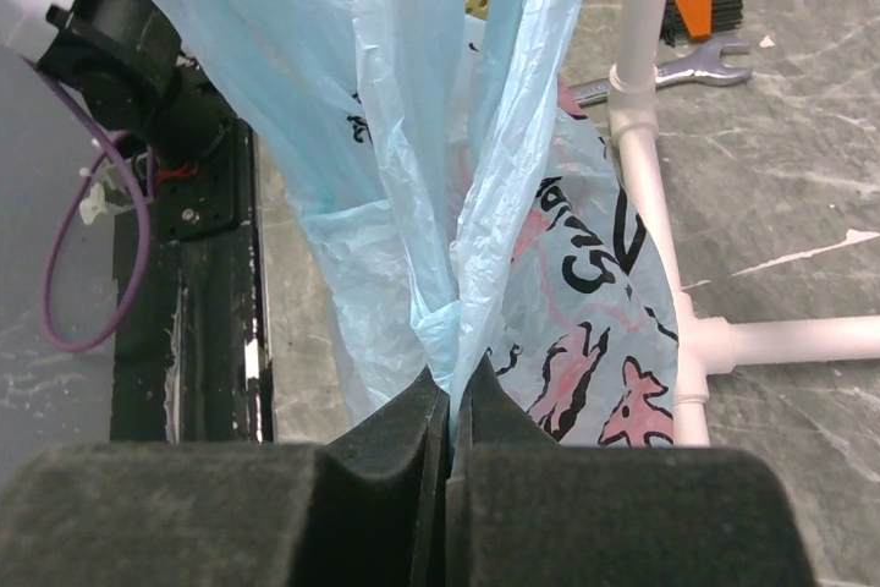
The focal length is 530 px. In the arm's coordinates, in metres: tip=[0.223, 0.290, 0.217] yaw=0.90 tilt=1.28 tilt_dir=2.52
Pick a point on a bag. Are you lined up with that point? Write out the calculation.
Bag: at (493, 204)
Going straight down, the gripper lands at: (462, 357)
Error right in the image ≈ 0.018 m
Error up in the image ≈ 0.013 m
Image right, in the arm's axes = (cos(yaw), sin(yaw)) = (cos(0.90), sin(0.90)) = (0.622, 0.783)
Image up, in the arm's axes = (-sin(yaw), cos(yaw)) = (-0.783, 0.622)
Move = error right × image right + error up × image up = 0.018 × (0.622, 0.783) + 0.013 × (-0.783, 0.622) = (0.001, 0.022) m
Target = tip + move = (0.223, 0.290) + (0.001, 0.022) = (0.224, 0.312) m
Distance to move = √(0.001² + 0.022²) = 0.022 m
Lined up (within 0.02 m)? 0.022 ≥ 0.02, so no
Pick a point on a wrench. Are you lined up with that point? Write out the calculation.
Wrench: at (698, 67)
Going straight down, the gripper lands at: (462, 357)
Error right in the image ≈ 0.146 m
Error up in the image ≈ 0.284 m
Image right, in the arm's axes = (cos(yaw), sin(yaw)) = (cos(0.90), sin(0.90)) = (0.622, 0.783)
Image up, in the arm's axes = (-sin(yaw), cos(yaw)) = (-0.783, 0.622)
Move = error right × image right + error up × image up = 0.146 × (0.622, 0.783) + 0.284 × (-0.783, 0.622) = (-0.132, 0.291) m
Target = tip + move = (0.223, 0.290) + (-0.132, 0.291) = (0.091, 0.581) m
Distance to move = √((-0.132)² + 0.291²) = 0.320 m
Lined up (within 0.02 m)? 0.320 ≥ 0.02, so no
